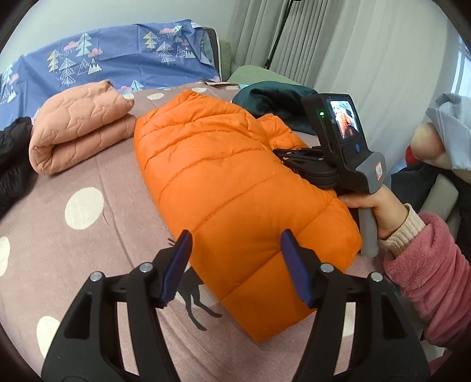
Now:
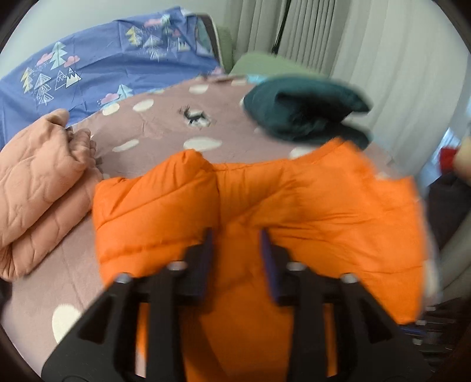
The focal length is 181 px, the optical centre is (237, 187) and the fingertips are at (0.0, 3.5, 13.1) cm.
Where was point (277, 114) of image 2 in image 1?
[249, 103]
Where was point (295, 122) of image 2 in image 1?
[261, 109]
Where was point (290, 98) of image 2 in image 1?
[260, 93]
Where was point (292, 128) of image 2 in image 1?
[259, 113]
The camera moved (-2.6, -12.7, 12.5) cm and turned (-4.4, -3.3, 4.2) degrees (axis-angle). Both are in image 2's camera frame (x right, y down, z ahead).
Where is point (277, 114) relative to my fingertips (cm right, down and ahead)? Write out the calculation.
In image 1: (249, 103)
Lens distortion: too large to triangulate
Depth ≈ 31.6 cm
Right of the camera ≈ 7.4 cm
Down from the camera ≈ -13.7 cm
From the fingertips = (right, down, depth) - fingertips = (7.4, -13.7, 31.6) - (0.0, 3.5, 13.1) = (7.4, -17.2, 18.5) cm
Between the fingers? no
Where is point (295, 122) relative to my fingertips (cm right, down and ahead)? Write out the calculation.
In image 1: (261, 109)
Lens distortion: too large to triangulate
Depth ≈ 29.7 cm
Right of the camera ≈ 10.2 cm
Down from the camera ≈ -11.5 cm
From the fingertips = (right, down, depth) - fingertips = (10.2, -11.5, 29.7) - (0.0, 3.5, 13.1) = (10.2, -15.0, 16.6) cm
Between the fingers? no
